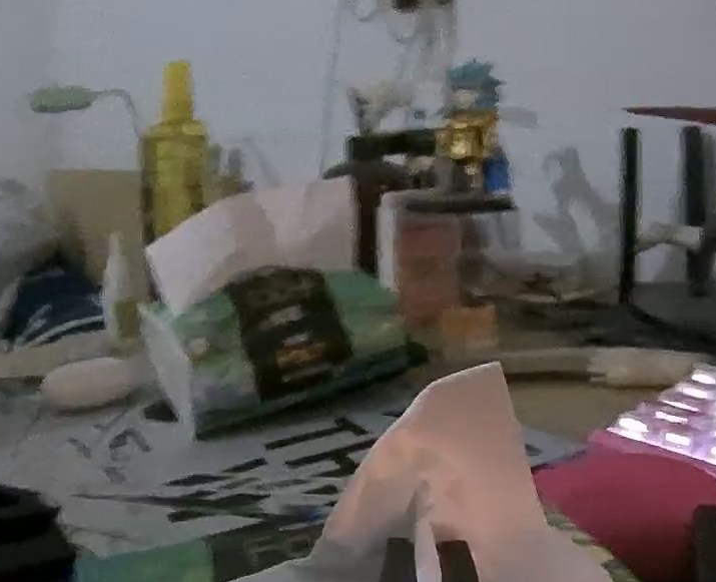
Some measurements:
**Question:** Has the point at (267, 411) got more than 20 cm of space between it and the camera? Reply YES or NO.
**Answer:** YES

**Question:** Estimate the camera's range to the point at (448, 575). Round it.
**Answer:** Approx. 11 cm

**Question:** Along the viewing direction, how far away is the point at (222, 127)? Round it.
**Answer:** Approx. 126 cm

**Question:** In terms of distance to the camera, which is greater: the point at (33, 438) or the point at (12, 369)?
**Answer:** The point at (12, 369)

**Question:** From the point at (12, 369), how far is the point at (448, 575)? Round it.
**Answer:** Approx. 49 cm

